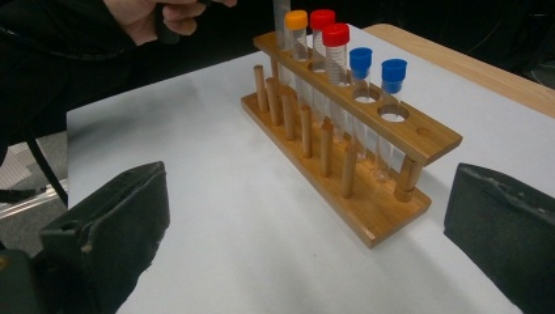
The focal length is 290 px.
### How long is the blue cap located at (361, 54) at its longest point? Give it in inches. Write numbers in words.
One inch

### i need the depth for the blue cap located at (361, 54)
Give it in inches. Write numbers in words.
Eight inches

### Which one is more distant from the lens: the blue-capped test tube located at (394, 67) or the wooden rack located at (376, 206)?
The wooden rack

